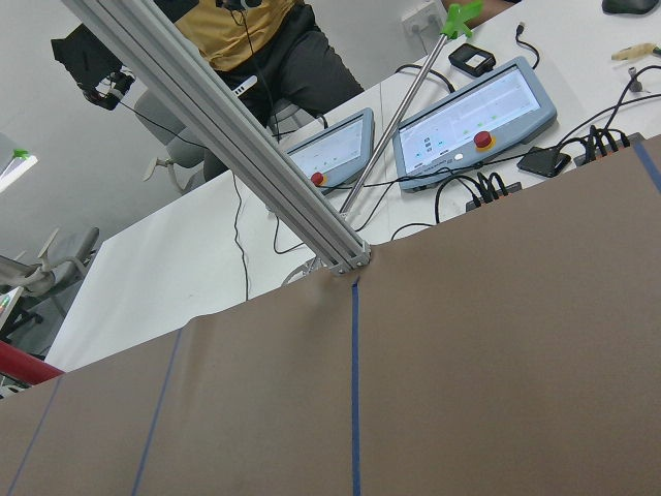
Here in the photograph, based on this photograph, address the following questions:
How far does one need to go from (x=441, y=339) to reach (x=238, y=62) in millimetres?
1293

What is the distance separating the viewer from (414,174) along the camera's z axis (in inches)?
35.87

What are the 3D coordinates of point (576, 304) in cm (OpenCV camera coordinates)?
(25.9, 6.1, 50.3)

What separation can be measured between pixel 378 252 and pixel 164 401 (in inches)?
17.62

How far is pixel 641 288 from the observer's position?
475 millimetres

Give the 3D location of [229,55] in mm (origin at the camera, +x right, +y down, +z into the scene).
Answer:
(-331, -621, 1552)

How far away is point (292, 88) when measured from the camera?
1544 mm

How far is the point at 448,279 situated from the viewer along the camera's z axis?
24.38 inches

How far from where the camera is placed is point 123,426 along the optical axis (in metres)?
0.842

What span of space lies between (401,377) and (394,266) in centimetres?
17.3

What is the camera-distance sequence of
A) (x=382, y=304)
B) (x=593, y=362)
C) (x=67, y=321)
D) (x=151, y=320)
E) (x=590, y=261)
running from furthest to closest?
(x=67, y=321) > (x=151, y=320) > (x=382, y=304) > (x=590, y=261) > (x=593, y=362)

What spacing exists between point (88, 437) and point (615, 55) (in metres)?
1.162

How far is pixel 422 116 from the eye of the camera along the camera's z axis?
3.312 feet

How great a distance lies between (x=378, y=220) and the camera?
0.936 meters

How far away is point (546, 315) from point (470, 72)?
0.703 m

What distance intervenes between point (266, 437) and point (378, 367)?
182mm

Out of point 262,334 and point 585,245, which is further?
point 262,334

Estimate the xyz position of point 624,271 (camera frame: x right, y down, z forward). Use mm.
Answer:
(304, 26, 495)

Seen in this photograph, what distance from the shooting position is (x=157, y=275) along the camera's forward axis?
1355 mm

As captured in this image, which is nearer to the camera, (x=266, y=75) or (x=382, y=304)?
(x=382, y=304)

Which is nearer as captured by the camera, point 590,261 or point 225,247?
point 590,261

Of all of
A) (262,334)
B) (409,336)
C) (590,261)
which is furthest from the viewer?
(262,334)

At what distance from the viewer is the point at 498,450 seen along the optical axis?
46.4 centimetres
